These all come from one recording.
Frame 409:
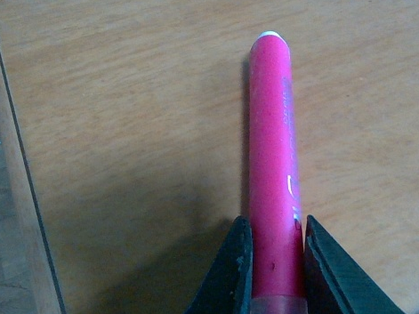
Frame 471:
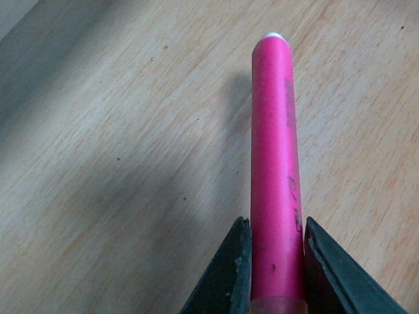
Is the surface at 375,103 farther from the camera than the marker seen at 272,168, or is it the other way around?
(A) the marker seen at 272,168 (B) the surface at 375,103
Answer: (B)
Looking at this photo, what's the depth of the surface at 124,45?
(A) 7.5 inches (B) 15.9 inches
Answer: (A)
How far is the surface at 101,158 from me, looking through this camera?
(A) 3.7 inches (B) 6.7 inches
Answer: (B)
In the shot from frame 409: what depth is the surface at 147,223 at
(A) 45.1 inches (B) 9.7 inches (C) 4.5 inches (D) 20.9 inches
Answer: (C)
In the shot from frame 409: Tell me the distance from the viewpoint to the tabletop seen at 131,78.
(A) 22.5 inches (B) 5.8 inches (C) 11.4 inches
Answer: (B)
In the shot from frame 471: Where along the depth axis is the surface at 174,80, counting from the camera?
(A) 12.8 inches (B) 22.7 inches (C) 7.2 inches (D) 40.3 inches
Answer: (C)
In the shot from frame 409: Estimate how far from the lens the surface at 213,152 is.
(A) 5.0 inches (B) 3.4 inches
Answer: (A)
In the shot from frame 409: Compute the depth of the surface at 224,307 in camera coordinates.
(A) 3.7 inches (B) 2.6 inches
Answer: (B)
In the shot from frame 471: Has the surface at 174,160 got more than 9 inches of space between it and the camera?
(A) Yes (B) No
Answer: (B)
